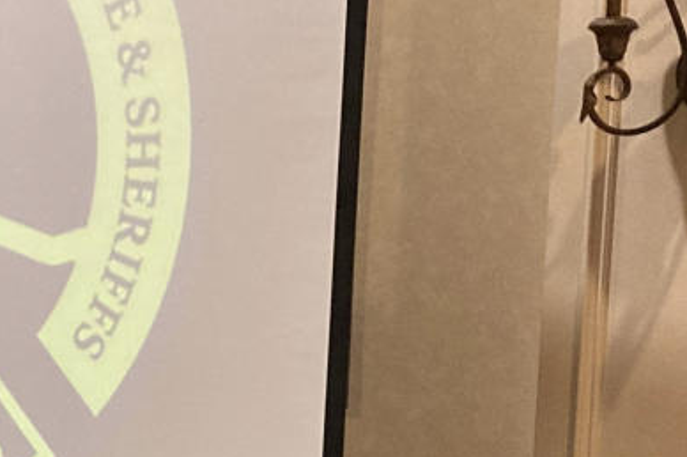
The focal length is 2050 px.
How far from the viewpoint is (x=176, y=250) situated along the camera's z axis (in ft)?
12.5

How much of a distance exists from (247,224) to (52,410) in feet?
1.83

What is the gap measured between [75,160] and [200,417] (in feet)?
1.86

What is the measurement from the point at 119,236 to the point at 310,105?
1.61 feet

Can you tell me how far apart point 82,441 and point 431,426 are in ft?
2.35

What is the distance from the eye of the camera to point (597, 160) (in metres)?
3.73

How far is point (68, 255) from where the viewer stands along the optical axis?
3.93m

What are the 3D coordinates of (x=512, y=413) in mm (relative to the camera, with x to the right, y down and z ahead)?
(334, 365, 4034)

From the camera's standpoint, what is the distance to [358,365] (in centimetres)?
422

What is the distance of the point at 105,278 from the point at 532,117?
894mm

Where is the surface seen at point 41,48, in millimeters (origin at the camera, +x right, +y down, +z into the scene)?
(-583, -347, 3978)

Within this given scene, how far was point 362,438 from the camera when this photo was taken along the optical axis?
420cm

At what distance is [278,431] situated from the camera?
12.0ft

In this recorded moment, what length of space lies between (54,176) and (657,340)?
119 cm

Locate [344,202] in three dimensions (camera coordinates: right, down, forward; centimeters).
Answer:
(0, -4, 359)

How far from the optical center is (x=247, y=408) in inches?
146

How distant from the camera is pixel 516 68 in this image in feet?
13.3

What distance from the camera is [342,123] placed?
141 inches
